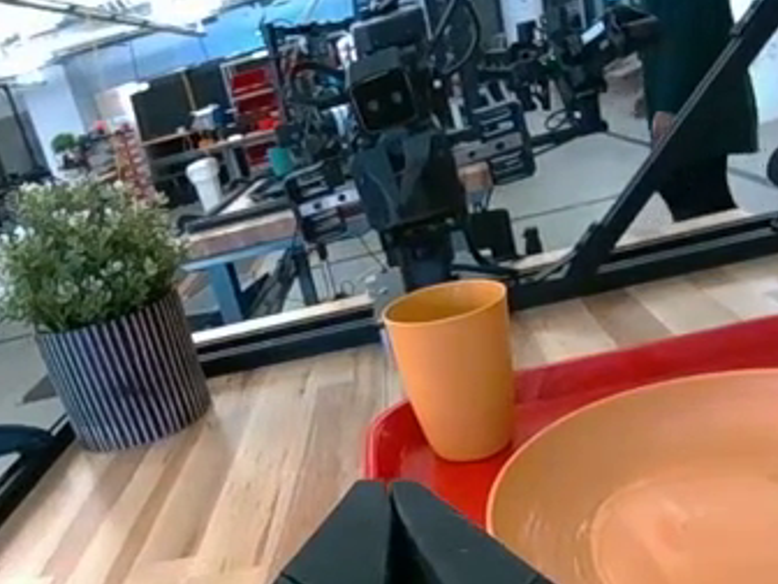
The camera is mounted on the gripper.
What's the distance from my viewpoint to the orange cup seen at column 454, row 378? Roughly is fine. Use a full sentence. In camera coordinates, the orange cup seen at column 454, row 378 has a depth of 46 centimetres.
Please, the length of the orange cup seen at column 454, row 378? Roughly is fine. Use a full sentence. Measured along its longest side, the orange cup seen at column 454, row 378 is about 11 centimetres.
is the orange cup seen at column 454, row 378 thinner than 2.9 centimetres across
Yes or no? No.
